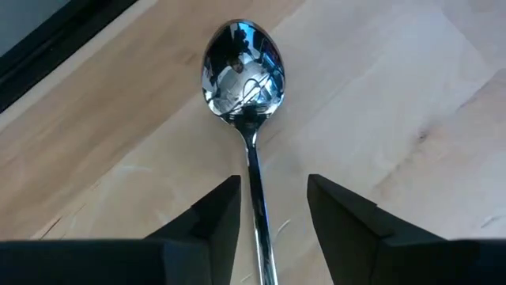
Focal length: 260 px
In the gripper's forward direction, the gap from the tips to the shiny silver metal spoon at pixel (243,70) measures 16 millimeters.
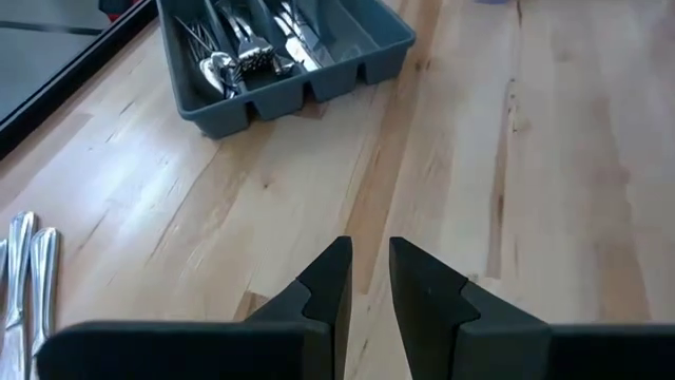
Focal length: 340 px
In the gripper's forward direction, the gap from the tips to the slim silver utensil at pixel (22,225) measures 173 millimeters.
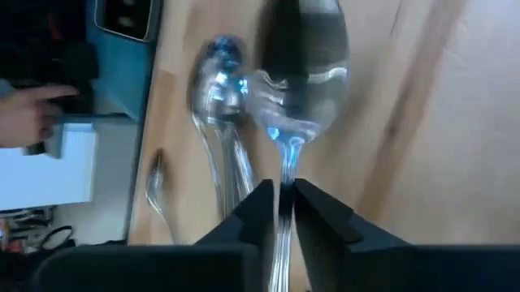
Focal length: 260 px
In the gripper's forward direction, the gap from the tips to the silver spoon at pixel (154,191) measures 113 millimeters.
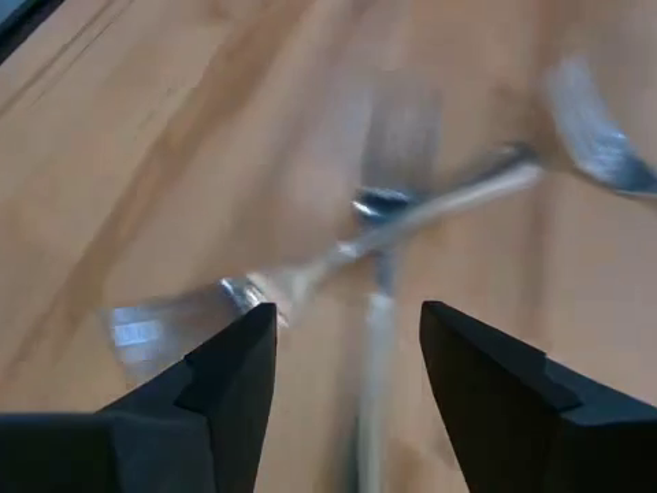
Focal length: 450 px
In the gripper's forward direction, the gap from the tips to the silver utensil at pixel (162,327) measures 45 millimeters.
